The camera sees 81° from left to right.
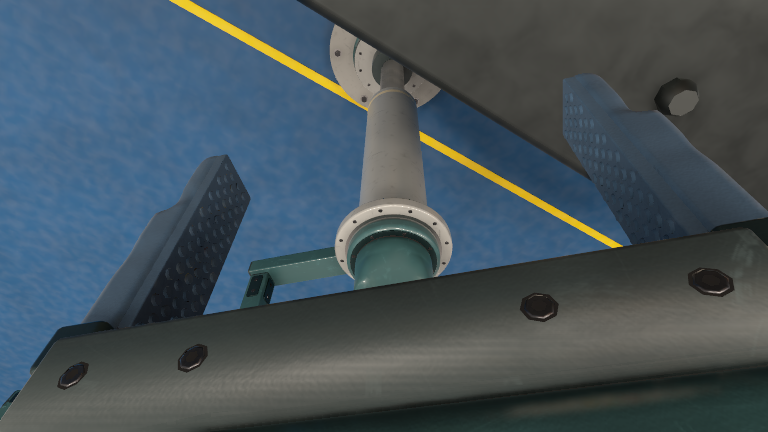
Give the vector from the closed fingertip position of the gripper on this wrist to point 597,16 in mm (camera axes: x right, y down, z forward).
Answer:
(222, -186, 319)

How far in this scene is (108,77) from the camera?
4.782 ft

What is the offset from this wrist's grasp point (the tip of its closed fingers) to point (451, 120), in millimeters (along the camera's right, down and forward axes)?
(230, -304, 1387)

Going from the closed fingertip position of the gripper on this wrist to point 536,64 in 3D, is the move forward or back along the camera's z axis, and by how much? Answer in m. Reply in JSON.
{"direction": "forward", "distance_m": 0.352}

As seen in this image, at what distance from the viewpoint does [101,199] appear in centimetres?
176.8

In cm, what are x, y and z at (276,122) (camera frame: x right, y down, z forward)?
(-37.3, -32.4, 155.1)

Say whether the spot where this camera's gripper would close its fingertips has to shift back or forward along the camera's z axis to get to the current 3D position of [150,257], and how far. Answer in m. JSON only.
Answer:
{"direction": "back", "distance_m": 0.037}

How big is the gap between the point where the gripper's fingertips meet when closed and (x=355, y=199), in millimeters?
1607

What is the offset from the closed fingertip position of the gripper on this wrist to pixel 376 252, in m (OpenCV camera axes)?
(-0.013, 0.074, 0.452)

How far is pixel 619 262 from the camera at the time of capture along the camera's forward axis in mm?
61

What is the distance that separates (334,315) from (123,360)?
0.113ft

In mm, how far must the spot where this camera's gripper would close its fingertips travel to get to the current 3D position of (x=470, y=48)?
388

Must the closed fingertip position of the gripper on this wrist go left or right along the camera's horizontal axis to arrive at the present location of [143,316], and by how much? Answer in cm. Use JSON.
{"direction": "left", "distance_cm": 5.7}

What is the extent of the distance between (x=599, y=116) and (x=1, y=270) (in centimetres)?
263.2

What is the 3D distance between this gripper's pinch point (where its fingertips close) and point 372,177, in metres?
0.602

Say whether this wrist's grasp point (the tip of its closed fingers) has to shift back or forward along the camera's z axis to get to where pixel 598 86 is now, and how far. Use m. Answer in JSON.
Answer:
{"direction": "back", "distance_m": 0.026}

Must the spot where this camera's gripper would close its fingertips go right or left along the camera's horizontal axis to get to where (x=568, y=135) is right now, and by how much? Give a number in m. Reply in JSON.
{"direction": "right", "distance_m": 0.054}

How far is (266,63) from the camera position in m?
1.423

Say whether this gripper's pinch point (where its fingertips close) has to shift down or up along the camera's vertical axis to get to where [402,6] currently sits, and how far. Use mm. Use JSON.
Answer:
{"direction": "up", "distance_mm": 194}

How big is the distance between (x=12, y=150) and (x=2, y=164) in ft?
0.301
